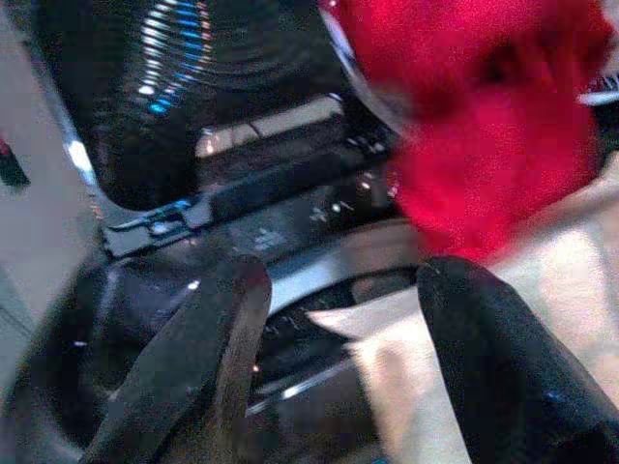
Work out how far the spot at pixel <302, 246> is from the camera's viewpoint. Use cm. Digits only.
49.4
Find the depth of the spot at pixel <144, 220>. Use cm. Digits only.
43.4
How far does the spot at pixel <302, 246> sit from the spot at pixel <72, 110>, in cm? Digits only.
28.8
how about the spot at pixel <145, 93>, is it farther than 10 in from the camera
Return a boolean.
true
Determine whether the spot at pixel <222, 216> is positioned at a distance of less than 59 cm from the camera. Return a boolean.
true
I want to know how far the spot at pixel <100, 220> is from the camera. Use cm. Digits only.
42.6
